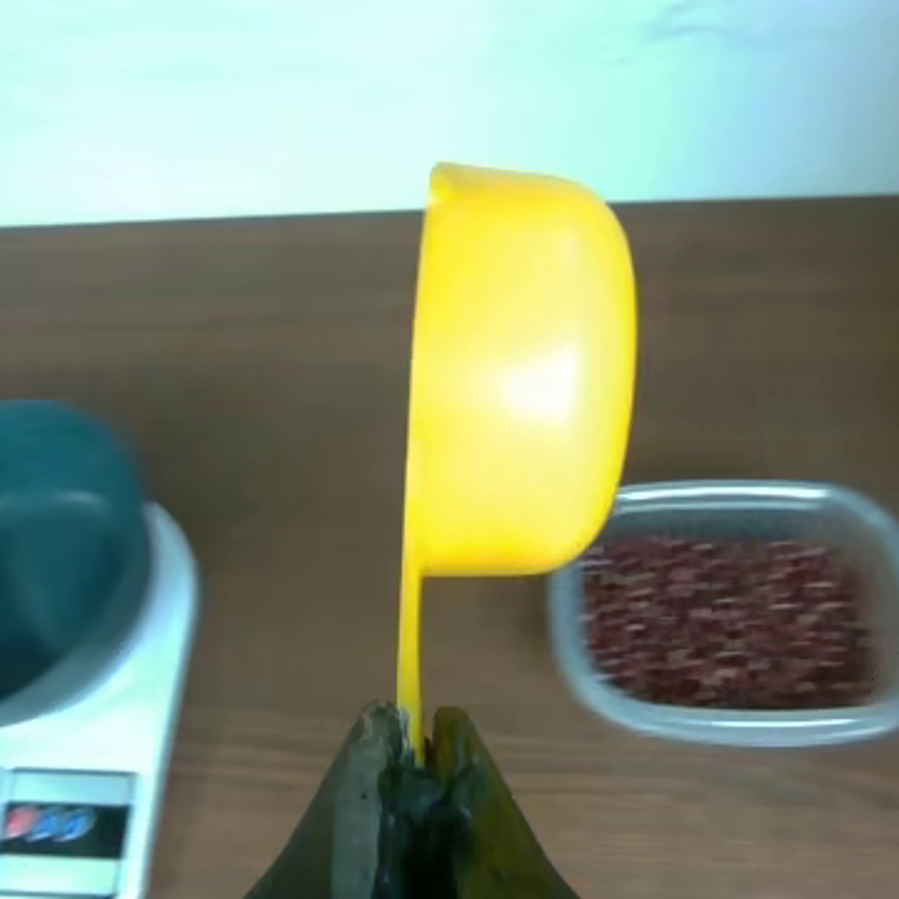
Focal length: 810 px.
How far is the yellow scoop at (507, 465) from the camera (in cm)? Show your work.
Actual size ≈ 2.5 cm
Edge pixels: (409, 460), (618, 471)
Size in pixels = √((618 - 409)² + (471 - 460)²) = 209 px
Depth = focal length × actual size / size in pixels = 810 × 2.5 / 209 = 9.7 cm
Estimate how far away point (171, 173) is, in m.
0.613
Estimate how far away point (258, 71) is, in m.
0.537
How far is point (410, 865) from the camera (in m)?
0.074
